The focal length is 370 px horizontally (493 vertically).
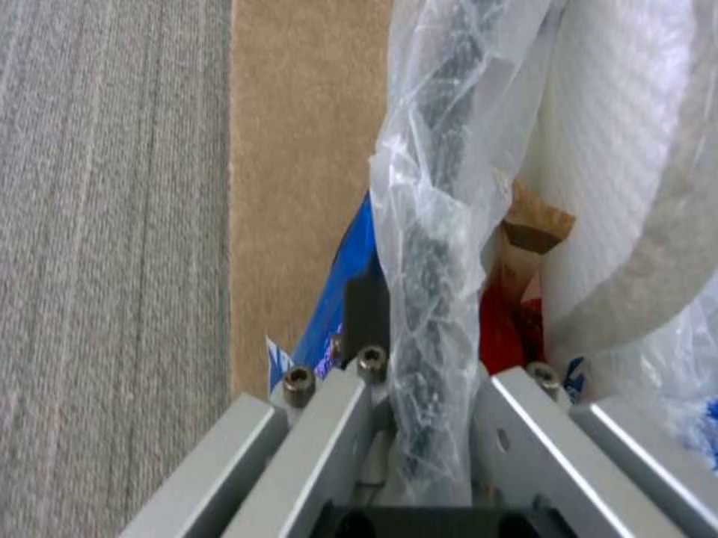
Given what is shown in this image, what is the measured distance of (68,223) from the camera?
1.391 ft

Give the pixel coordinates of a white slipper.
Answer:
(621, 180)

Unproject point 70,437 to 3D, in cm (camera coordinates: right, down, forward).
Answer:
(-28.8, 12.6, 36.2)

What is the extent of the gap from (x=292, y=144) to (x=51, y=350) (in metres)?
0.325

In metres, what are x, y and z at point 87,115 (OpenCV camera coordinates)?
(-0.352, -0.151, 0.469)

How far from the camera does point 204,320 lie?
1.362ft

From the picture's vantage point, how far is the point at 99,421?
370 mm

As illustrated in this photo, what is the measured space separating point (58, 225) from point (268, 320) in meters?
0.259

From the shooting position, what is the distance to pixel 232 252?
439mm

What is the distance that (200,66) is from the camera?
51.9 cm

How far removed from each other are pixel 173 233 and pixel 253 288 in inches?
4.37

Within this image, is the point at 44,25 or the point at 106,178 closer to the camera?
the point at 106,178

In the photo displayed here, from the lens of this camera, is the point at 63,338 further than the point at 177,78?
No

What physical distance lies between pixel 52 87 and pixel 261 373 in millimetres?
401

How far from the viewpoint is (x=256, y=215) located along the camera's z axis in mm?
458

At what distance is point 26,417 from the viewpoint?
36.0cm

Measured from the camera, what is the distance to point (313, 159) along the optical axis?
0.495m

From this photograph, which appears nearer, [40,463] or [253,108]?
[40,463]
